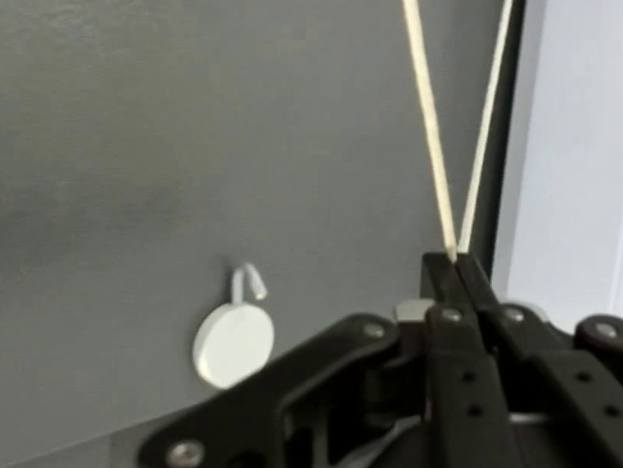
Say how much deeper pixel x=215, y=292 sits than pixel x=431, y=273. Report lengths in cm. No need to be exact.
6 cm

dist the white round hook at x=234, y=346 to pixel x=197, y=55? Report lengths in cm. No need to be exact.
11 cm

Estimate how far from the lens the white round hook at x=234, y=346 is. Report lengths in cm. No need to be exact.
22 cm

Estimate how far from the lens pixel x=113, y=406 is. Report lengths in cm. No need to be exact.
20 cm

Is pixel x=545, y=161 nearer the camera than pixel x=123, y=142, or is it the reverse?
Pixel x=123, y=142

